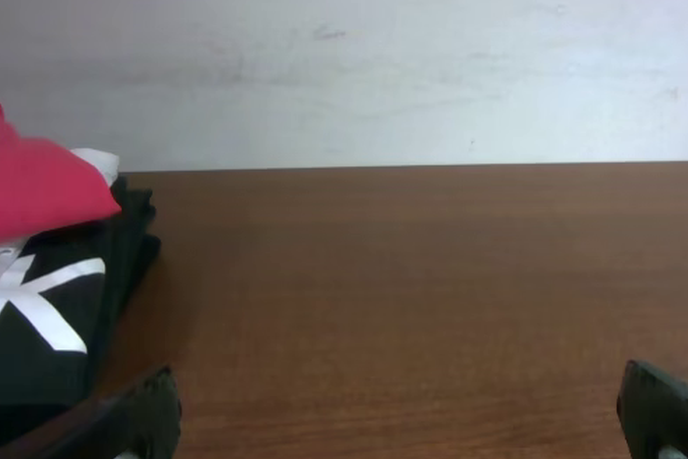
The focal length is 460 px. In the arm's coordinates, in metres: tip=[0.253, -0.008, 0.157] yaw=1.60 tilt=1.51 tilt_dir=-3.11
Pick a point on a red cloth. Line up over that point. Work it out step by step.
Red cloth: at (30, 191)
Where the gripper would land: below the picture
Offset right in the picture ≈ -0.235 m
Offset up in the picture ≈ 0.190 m
Picture right, in the arm's axes = (cos(yaw), sin(yaw)) = (cos(1.60), sin(1.60)) = (-0.029, 1.000)
Picture up, in the arm's axes = (-sin(yaw), cos(yaw)) = (-1.000, -0.029)
Move = offset right × picture right + offset up × picture up = -0.235 × (-0.029, 1.000) + 0.190 × (-1.000, -0.029) = (-0.183, -0.241) m
New position = tip + move = (0.253, -0.008) + (-0.183, -0.241) = (0.070, -0.249) m
Distance to move = √((-0.183)² + (-0.241)²) = 0.303 m
Already lined up (within 0.02 m)? 0.303 ≥ 0.02, so no
